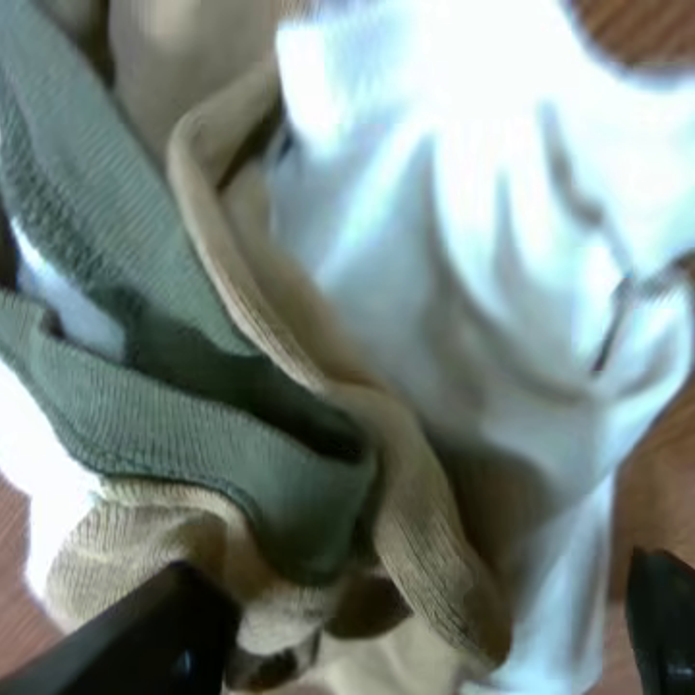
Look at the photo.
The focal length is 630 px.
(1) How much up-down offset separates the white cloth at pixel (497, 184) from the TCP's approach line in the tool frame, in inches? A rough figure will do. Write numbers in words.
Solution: two inches up
